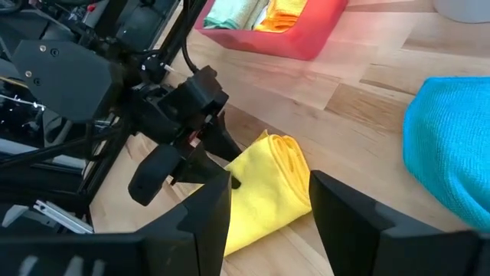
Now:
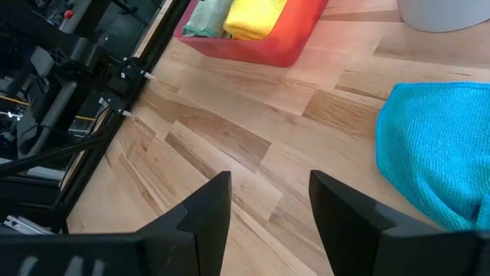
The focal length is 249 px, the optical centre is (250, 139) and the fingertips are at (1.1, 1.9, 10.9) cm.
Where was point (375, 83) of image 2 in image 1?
[404, 77]
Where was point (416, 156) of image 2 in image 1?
[448, 153]
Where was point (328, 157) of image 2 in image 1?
[352, 153]
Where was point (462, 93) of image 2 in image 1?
out of view
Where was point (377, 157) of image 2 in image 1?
[404, 154]
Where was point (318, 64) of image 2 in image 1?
[342, 56]
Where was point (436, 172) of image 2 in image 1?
[471, 171]
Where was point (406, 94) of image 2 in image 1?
[437, 89]
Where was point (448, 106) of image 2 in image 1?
[485, 101]
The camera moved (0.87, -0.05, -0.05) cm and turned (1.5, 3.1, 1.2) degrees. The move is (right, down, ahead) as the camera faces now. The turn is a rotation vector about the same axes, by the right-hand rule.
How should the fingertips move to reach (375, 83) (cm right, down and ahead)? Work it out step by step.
In image 1: (404, 77)
Lens distortion: small
Corrected for the turn = (404, 77) rotated by (-1.5, -3.1, -1.2) degrees = (384, 83)
Disparity in x = 384 - 375 = 9 px, too small to triangulate
Depth ≈ 25.7 cm
Right of the camera ≈ 13.1 cm
Down from the camera ≈ -5.8 cm
From the fingertips = (right, down, depth) - fingertips = (13.1, -5.8, 25.7) - (1.1, 1.9, 10.9) = (12.0, -7.7, 14.8) cm
Between the fingers? no
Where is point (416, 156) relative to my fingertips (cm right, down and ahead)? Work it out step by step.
In image 1: (448, 153)
Lens distortion: small, but the parallax is too slight for a reliable depth
Depth ≈ 18.9 cm
Right of the camera ≈ 12.8 cm
Down from the camera ≈ 1.3 cm
From the fingertips = (right, down, depth) - fingertips = (12.8, 1.3, 18.9) - (1.1, 1.9, 10.9) = (11.7, -0.6, 8.0) cm
Between the fingers? no
